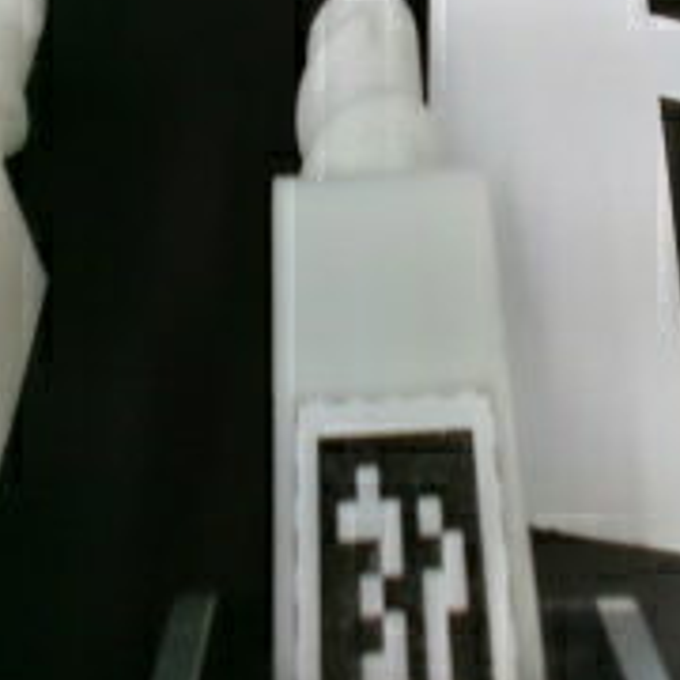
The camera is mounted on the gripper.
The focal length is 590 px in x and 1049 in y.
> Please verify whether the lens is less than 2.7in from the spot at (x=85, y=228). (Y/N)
N.
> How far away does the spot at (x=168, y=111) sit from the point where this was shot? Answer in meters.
0.121
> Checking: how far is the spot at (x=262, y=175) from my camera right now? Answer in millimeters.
119
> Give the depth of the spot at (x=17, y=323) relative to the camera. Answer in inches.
3.9
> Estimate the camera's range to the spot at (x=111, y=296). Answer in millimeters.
109
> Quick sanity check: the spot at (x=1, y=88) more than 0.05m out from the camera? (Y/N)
Y.
